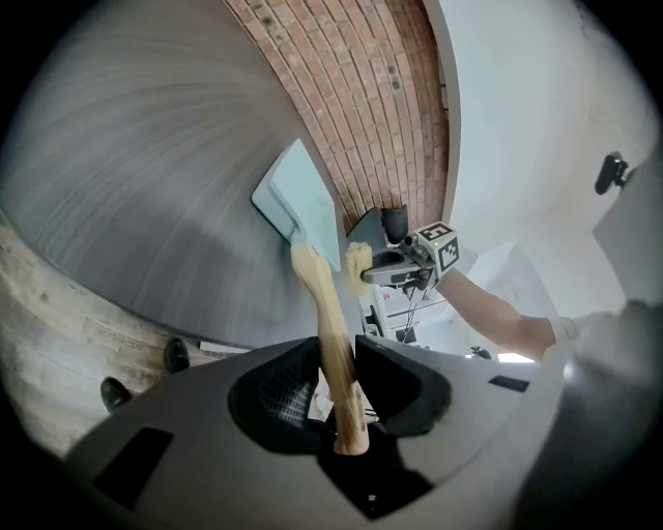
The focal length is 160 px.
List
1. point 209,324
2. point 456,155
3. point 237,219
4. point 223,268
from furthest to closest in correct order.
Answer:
point 456,155 > point 237,219 > point 223,268 > point 209,324

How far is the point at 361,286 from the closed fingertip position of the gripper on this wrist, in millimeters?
167

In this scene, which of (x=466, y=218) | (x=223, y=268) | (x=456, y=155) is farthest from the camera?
(x=466, y=218)

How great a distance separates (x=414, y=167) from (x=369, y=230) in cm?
46.0

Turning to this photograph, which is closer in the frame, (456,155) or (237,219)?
(237,219)

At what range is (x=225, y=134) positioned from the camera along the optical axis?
0.108 metres

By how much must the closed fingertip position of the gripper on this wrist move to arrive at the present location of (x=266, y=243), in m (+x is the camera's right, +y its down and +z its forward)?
(-0.073, -0.073, 0.034)

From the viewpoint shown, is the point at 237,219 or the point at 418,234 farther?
the point at 418,234

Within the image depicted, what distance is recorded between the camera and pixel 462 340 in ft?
9.830

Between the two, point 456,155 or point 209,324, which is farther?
point 456,155

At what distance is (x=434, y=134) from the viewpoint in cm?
58.8

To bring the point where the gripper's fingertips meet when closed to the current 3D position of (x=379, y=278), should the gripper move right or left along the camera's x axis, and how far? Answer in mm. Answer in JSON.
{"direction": "right", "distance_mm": 68}

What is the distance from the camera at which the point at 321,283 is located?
113 millimetres

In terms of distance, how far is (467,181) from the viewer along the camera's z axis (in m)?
0.682

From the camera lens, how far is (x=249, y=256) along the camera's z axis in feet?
0.381

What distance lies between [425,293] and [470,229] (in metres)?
1.230

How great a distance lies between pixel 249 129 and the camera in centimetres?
14.9

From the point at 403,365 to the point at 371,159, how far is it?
0.889 m

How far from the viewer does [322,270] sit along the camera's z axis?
121 millimetres

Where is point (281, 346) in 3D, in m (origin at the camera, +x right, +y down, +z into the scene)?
(-0.029, 0.046, 0.078)

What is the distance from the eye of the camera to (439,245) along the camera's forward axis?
0.228 m

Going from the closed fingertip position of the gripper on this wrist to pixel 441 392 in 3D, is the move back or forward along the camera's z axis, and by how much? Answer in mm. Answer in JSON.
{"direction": "back", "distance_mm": 74}

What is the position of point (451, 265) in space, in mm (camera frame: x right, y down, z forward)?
(214, 3, 249)

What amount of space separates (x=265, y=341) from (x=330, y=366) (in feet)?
0.171

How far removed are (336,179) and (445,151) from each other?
0.657 m

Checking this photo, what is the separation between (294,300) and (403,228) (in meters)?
1.131

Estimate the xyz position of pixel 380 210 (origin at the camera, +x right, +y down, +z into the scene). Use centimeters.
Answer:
(29.8, -34.3, 95.9)
